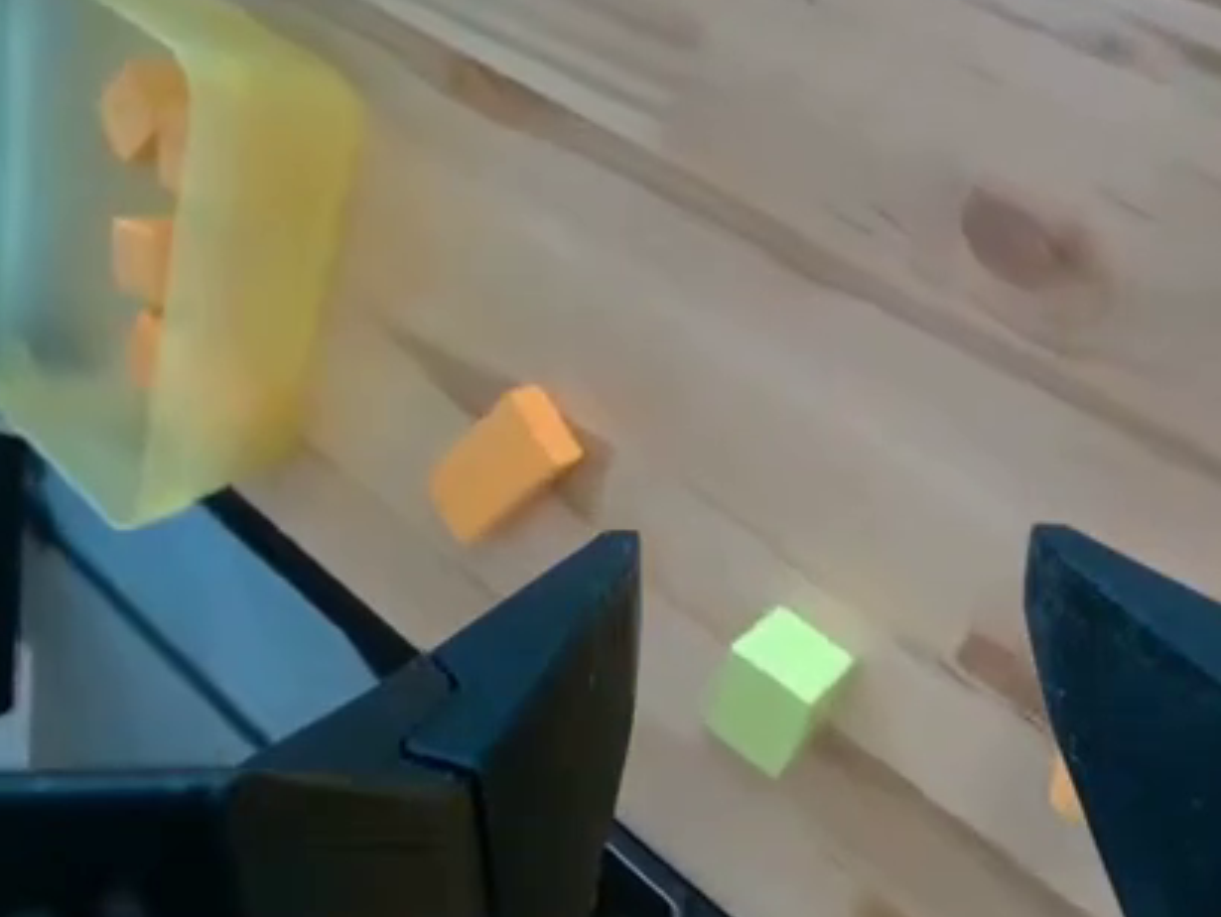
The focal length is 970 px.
<question>0.6 inches wide hole, the green block @ (781, 671) pass or not
Yes or no?</question>
<answer>no</answer>
<question>Between the orange cube @ (147, 90) and the green block @ (781, 671), which is further from where the shot was taken?</question>
<answer>the orange cube</answer>
<question>How far away does the orange block @ (516, 448) sit from the point where this was shot? A rough figure will do.</question>
<answer>13 inches</answer>
<question>How far off is the green block @ (781, 671) from the orange cube @ (147, 90)? A rough figure will do.</question>
<answer>13 inches</answer>
